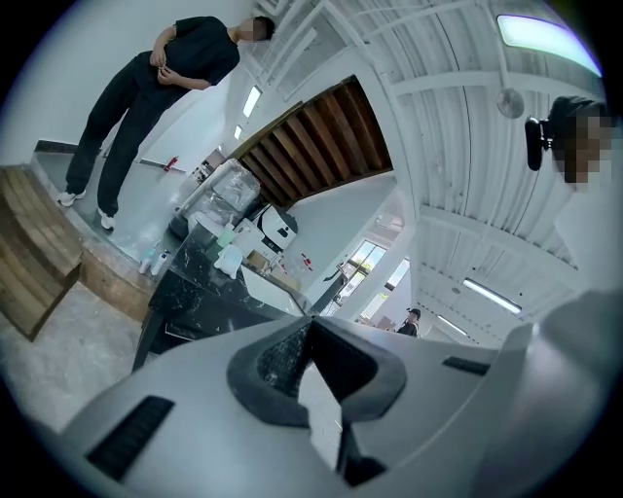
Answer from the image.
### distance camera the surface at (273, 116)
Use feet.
7.4ft

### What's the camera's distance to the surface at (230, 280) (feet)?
1.6ft

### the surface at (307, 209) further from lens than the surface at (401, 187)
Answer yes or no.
yes

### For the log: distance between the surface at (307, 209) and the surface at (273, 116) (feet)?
6.7ft

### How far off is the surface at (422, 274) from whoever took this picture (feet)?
10.4ft

